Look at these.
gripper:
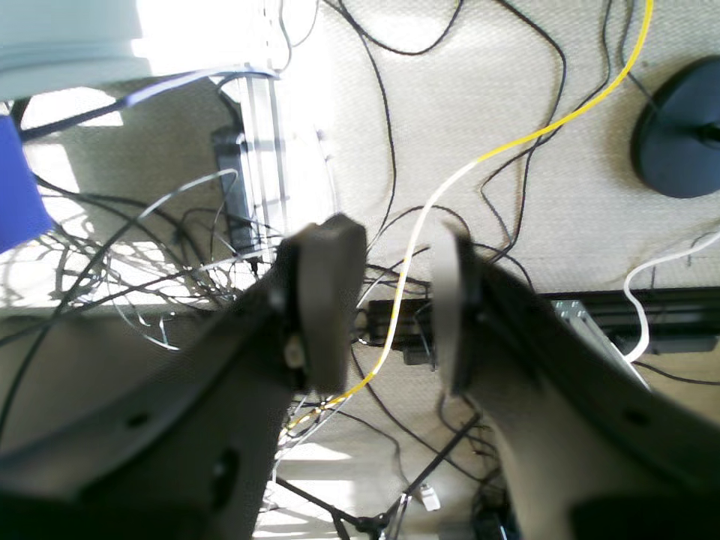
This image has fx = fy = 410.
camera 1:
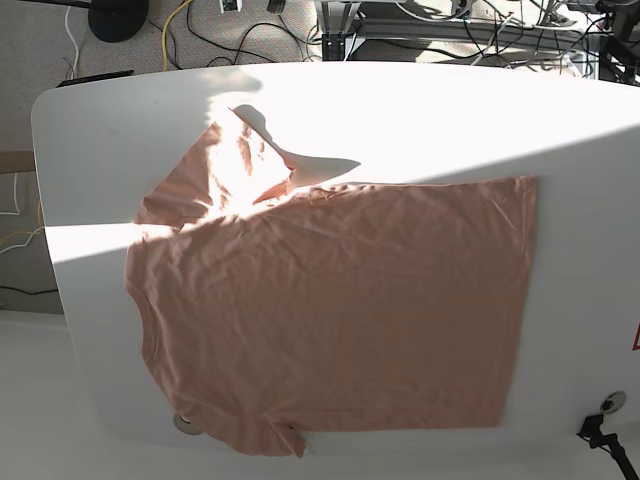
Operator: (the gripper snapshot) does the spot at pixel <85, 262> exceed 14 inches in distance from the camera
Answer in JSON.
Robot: {"answer": true}
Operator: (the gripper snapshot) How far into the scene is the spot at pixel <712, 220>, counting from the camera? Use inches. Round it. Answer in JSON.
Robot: {"answer_in": 30}
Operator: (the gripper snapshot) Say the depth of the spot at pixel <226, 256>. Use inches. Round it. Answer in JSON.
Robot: {"answer_in": 32}
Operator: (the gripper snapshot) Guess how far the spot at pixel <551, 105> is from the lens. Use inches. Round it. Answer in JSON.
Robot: {"answer_in": 26}
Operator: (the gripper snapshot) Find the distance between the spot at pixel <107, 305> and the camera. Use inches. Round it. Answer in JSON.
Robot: {"answer_in": 34}
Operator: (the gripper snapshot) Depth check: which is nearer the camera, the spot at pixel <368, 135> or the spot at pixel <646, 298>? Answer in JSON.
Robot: {"answer": "spot at pixel <368, 135>"}
